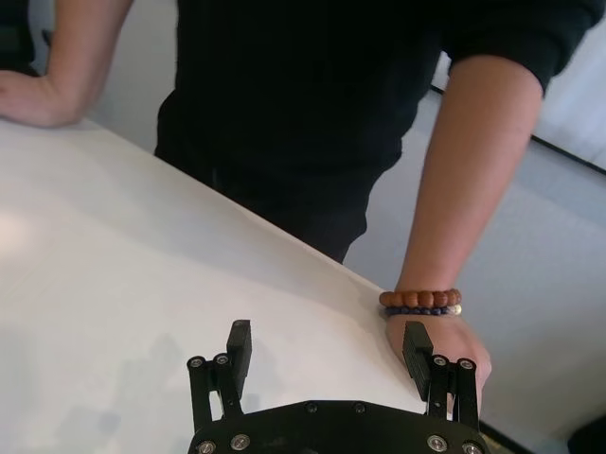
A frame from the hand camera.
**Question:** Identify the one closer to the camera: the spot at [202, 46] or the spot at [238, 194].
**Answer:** The spot at [202, 46].

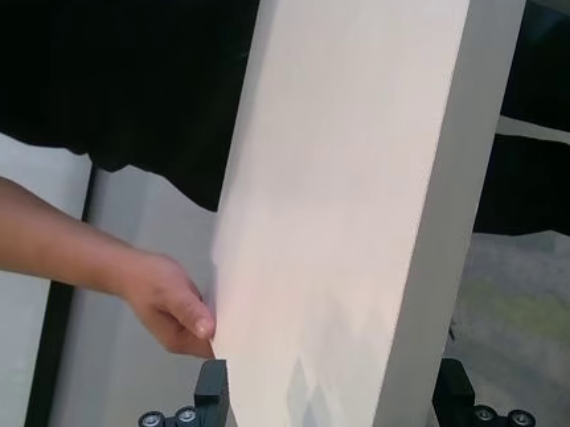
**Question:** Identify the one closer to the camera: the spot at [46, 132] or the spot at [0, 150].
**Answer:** The spot at [46, 132].

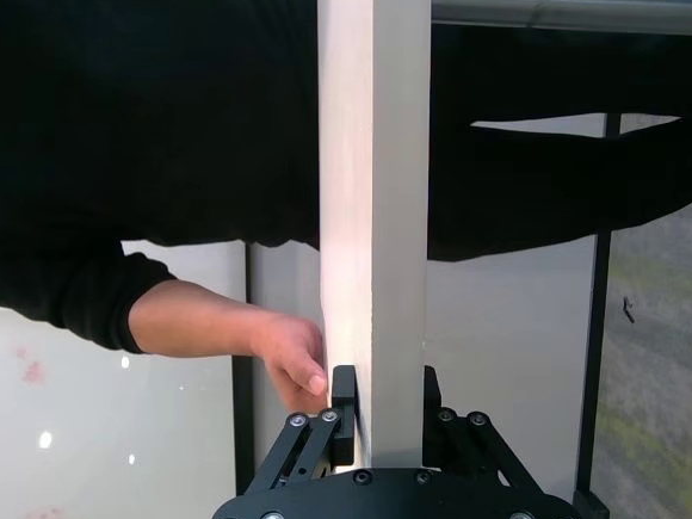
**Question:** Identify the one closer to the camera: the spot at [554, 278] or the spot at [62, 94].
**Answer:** The spot at [62, 94].

